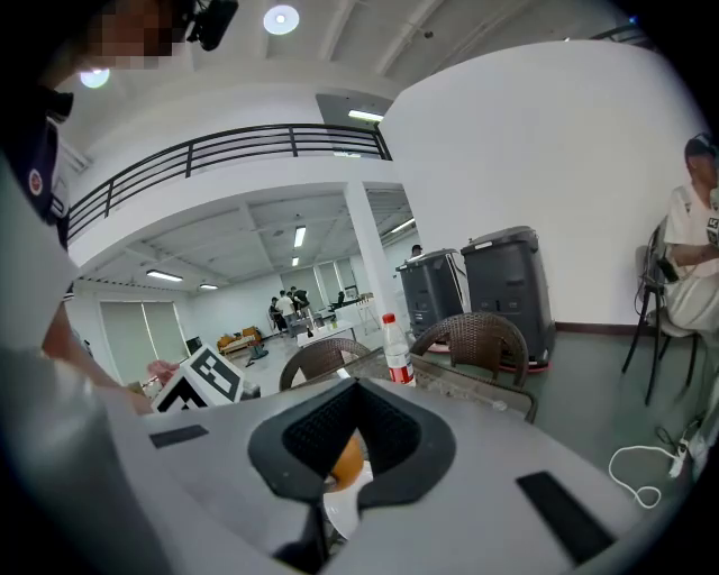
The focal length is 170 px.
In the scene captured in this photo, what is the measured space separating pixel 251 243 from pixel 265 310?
2.82m

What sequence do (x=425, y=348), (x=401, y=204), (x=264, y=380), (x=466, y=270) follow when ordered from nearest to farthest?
(x=425, y=348) < (x=466, y=270) < (x=264, y=380) < (x=401, y=204)

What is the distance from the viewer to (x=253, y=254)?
3592mm

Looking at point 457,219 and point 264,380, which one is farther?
point 264,380

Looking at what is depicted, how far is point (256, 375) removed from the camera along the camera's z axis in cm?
270.3

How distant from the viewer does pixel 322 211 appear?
9.859ft

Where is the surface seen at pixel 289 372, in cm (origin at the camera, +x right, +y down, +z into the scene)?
(-39.7, 45.5, 86.5)

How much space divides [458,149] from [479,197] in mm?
589

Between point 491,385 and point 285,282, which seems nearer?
point 491,385

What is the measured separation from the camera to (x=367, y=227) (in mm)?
2026

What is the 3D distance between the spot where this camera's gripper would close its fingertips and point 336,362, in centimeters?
99.0

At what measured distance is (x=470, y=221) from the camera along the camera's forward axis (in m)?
1.58

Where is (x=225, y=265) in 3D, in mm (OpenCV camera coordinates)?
(-3334, -645, 3543)

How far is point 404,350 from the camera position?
1.313 feet

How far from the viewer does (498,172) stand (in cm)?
113.8

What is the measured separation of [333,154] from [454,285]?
2417 millimetres

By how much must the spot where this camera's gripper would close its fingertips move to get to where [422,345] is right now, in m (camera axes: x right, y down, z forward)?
(0.327, 0.220, 0.704)

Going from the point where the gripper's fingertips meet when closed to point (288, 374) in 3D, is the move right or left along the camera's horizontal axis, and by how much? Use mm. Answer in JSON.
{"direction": "left", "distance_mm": 392}

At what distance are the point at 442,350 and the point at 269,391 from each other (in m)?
2.46

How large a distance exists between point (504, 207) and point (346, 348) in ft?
6.09

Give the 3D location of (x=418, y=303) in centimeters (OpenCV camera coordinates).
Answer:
(61.1, 12.8, 171.1)

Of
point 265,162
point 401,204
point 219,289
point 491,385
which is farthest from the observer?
point 219,289

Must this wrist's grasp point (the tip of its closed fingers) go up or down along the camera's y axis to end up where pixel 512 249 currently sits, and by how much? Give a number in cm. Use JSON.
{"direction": "up", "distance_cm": 31.5}

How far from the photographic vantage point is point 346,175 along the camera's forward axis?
1923mm

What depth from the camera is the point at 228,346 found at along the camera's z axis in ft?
13.51

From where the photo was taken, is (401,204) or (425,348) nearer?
(425,348)

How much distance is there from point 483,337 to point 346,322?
1647 mm
